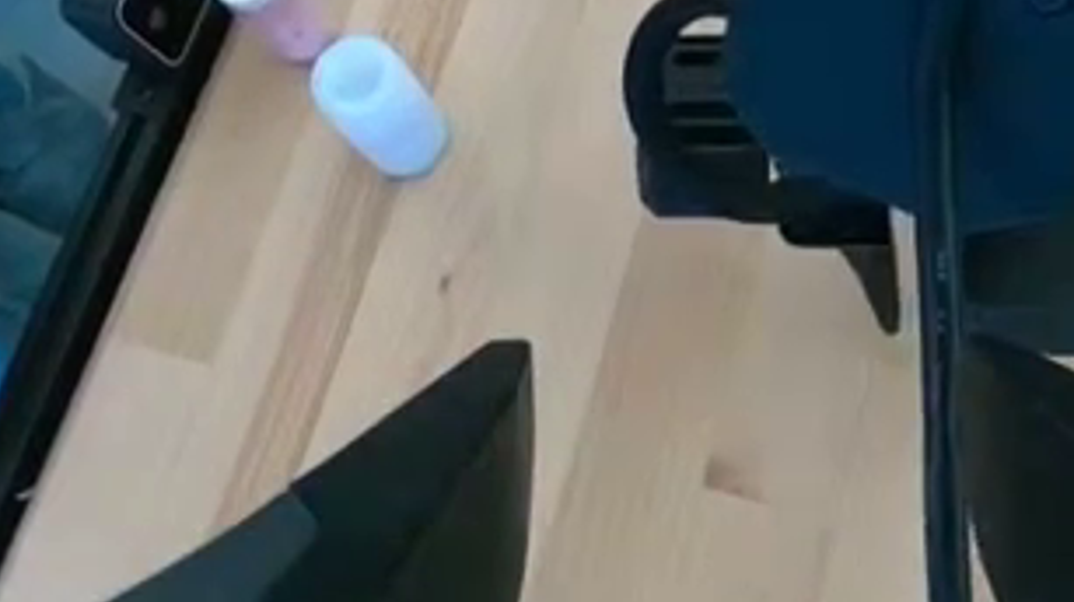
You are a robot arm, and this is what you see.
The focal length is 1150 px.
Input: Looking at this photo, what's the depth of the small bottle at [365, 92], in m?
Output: Roughly 0.389 metres
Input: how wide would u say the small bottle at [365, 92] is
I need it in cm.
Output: Roughly 3.3 centimetres
